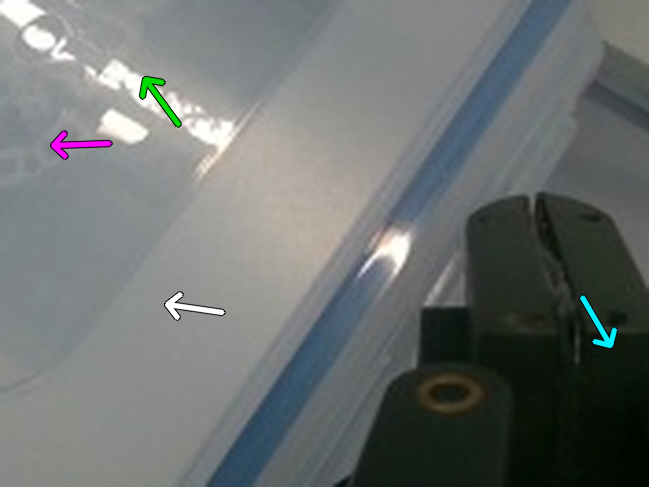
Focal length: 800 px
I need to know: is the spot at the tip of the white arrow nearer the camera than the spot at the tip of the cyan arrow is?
no

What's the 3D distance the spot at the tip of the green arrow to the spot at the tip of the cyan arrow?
Looks like 130 millimeters.

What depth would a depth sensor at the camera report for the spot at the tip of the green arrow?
About 179 millimeters.

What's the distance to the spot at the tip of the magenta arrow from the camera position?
It's about 178 millimeters away.

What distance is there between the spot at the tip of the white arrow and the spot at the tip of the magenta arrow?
The distance is about 43 millimeters.

